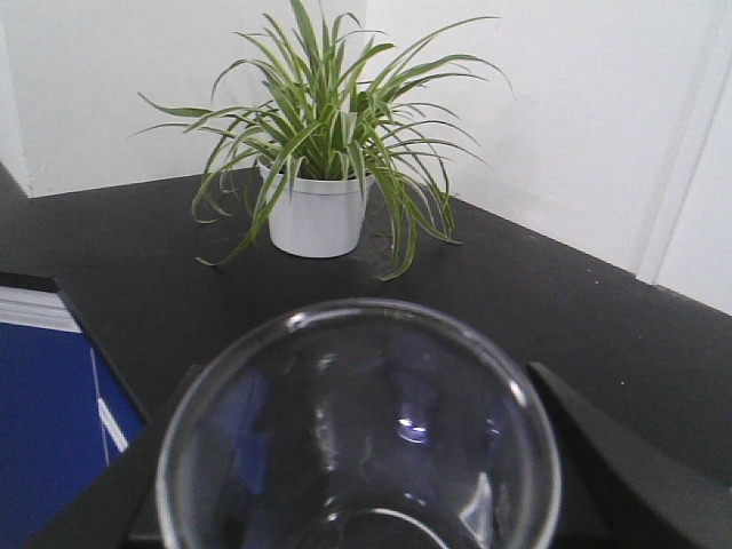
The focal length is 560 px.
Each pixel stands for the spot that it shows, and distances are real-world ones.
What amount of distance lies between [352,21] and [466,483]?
1273mm

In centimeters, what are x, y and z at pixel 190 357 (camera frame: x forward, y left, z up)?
(63.4, 19.9, -11.4)

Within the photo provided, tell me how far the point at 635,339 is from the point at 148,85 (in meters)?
0.897

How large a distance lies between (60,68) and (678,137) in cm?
96.9

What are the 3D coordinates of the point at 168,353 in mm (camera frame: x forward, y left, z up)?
(639, 225, -111)

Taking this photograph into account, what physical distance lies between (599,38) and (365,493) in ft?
3.086

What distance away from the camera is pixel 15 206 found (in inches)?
37.88

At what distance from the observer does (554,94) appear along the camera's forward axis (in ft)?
3.193

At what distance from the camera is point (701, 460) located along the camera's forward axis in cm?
56.3

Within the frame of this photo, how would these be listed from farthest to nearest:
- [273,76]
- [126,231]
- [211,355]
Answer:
[126,231] → [273,76] → [211,355]

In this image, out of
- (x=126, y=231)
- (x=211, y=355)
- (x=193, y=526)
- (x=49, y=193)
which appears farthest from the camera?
(x=49, y=193)

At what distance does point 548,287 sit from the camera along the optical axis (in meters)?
0.864

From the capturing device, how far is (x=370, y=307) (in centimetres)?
11.7

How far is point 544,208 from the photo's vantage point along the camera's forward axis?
3.422 ft

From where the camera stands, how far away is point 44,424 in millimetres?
852

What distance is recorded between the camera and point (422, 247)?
960mm

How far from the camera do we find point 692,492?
73mm

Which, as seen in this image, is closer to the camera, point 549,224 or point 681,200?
point 681,200

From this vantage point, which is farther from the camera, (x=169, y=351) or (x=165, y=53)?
(x=165, y=53)

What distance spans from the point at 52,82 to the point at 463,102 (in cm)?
73.2

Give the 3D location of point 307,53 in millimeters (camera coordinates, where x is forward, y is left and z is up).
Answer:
(839, 91, 300)

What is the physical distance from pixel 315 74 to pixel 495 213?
19.00 inches

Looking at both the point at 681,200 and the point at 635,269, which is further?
the point at 635,269
